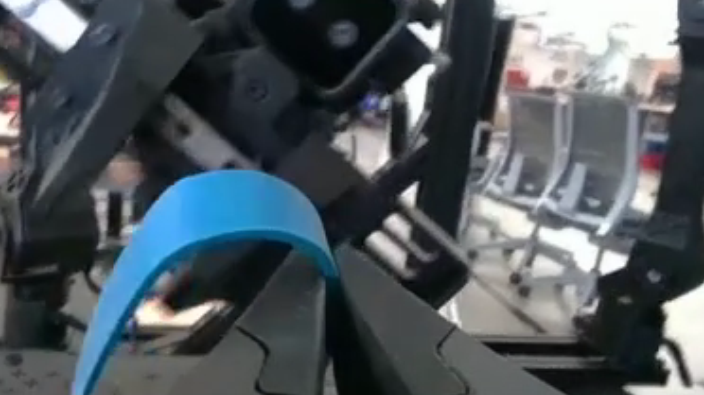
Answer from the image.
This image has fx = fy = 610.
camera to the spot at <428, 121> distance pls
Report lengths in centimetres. It's roughly 55.3 centimetres from the lens.
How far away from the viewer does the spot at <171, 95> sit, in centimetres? Its depth is about 20.7 centimetres.
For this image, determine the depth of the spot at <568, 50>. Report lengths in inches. Roughly 156.9 inches from the viewpoint.
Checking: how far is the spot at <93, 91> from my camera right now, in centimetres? It's 18.1 centimetres away.
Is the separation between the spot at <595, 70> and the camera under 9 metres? Yes.
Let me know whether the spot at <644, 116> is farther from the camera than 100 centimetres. Yes.
